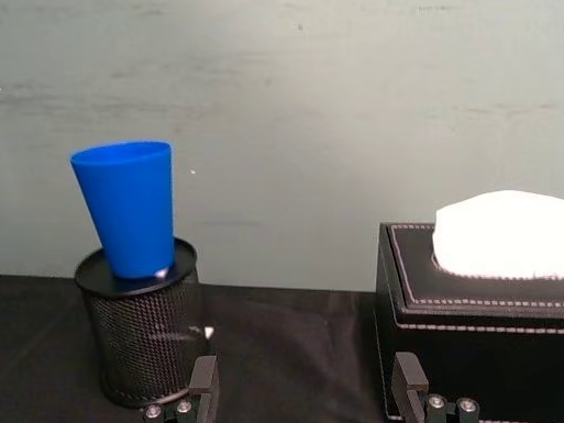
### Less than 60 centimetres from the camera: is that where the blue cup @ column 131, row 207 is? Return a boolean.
True

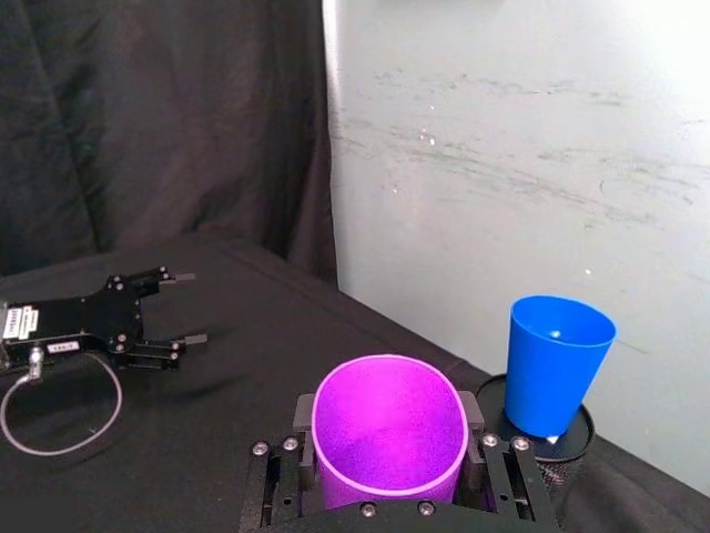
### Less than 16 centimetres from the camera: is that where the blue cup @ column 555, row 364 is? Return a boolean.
False

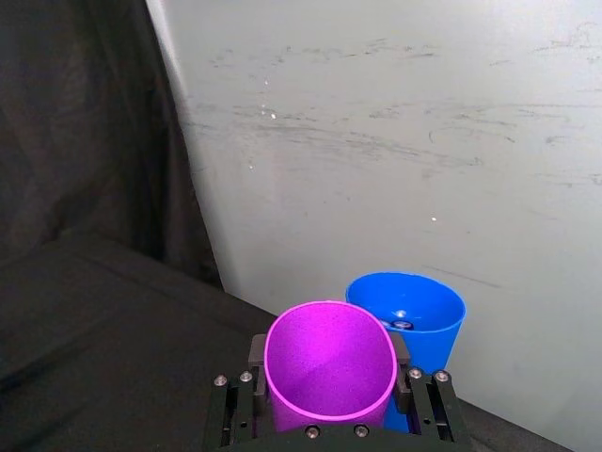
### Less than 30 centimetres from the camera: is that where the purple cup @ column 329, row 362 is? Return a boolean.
True

